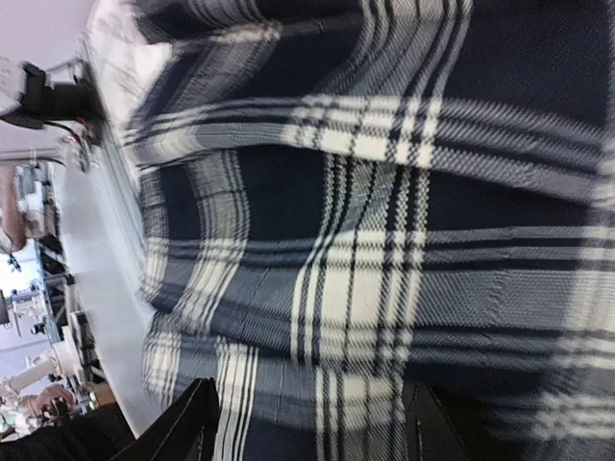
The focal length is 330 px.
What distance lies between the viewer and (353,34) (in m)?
0.10

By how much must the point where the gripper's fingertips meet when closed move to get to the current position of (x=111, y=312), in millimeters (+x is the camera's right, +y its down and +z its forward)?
(-284, 76, 341)

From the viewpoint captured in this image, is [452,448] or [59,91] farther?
[59,91]

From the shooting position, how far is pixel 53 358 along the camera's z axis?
2.473ft

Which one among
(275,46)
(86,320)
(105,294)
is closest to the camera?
(275,46)

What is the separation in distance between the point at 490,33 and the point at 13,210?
1503mm

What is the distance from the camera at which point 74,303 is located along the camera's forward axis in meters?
0.68

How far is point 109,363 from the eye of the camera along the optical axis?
52.8 centimetres

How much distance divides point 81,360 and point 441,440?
97.7 centimetres

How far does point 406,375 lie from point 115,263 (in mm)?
396

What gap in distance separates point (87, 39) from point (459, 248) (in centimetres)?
68.2

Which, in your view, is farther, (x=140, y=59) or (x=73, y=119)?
(x=73, y=119)

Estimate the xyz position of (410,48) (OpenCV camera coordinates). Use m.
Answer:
(0.035, -0.057, 0.090)

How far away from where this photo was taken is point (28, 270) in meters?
2.65

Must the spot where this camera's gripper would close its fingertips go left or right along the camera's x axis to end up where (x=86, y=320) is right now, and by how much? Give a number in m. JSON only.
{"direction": "left", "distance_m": 0.489}

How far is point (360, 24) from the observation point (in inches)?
4.01

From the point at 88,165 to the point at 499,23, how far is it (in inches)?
20.96

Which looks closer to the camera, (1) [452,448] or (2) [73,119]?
(1) [452,448]

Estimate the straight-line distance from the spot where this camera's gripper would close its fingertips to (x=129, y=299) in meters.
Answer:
0.34

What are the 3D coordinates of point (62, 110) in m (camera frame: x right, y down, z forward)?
(-0.347, -0.172, 0.379)

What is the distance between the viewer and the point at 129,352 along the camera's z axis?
0.40 meters

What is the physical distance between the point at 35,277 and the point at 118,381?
3264 millimetres

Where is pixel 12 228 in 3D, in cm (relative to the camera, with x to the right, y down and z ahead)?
(-114.1, 0.0, 97.0)

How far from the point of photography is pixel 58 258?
2926mm

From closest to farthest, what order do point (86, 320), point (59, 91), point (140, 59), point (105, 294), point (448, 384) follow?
point (448, 384) → point (140, 59) → point (59, 91) → point (105, 294) → point (86, 320)

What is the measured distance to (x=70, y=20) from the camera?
0.45 meters

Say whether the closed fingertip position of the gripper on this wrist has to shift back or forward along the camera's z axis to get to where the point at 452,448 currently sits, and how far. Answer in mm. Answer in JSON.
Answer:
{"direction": "back", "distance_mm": 36}
